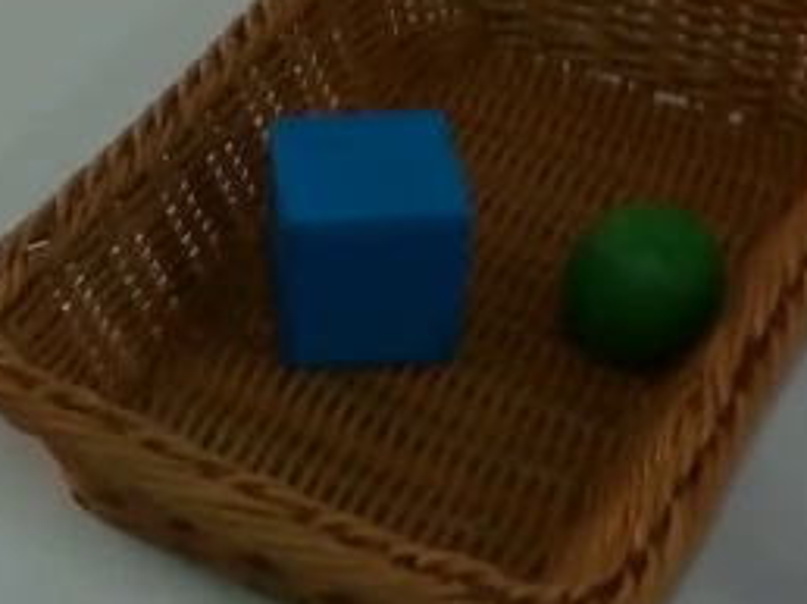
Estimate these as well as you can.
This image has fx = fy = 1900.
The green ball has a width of 42 millimetres.
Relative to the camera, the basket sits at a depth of 623 millimetres.
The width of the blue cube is 52 millimetres.
